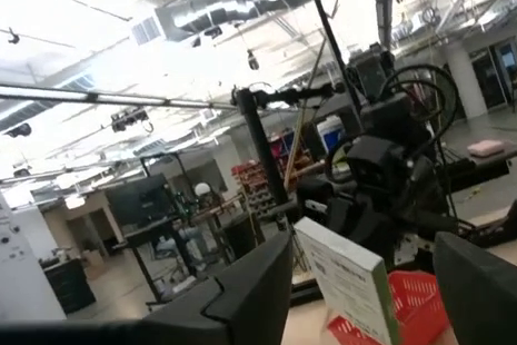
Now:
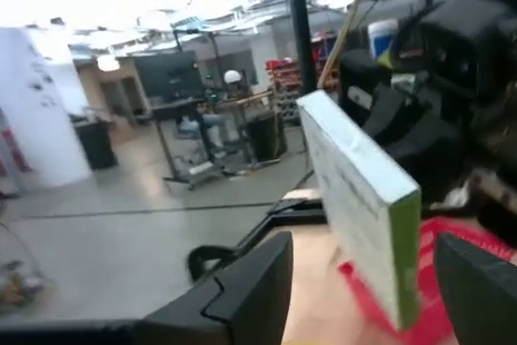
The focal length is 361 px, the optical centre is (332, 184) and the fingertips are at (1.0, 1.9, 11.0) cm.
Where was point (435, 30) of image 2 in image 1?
[356, 160]
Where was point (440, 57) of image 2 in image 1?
[362, 172]
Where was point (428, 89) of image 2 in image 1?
[361, 194]
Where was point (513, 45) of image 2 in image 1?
[401, 160]
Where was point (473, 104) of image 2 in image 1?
[390, 197]
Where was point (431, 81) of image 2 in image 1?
[361, 188]
